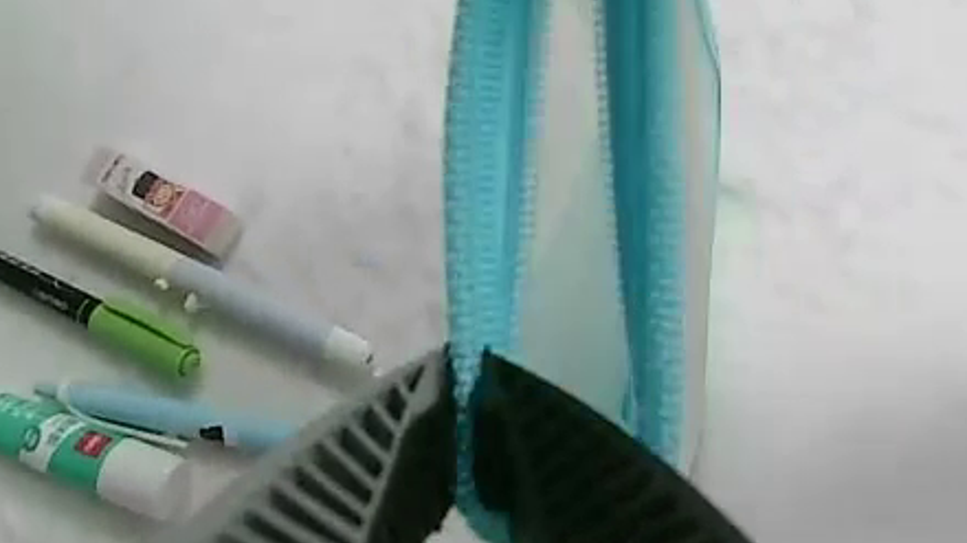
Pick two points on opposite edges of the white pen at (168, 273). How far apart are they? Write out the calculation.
Physical size ≈ 12.9 cm
Edge pixels: (31, 210), (372, 368)
Size in the image = √((372 − 31)² + (368 − 210)²) = 376 px
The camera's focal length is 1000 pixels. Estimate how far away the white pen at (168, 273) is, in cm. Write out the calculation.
Depth = focal length × physical size ÷ size in the image = 1000 × 12.9 ÷ 376 = 34.3 cm
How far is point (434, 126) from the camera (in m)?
0.33
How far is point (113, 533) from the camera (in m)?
0.31
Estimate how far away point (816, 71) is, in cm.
32.6
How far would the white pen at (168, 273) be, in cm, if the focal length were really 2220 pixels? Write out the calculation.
Depth = focal length × physical size ÷ size in the image = 2220 × 12.9 ÷ 376 = 76.2 cm
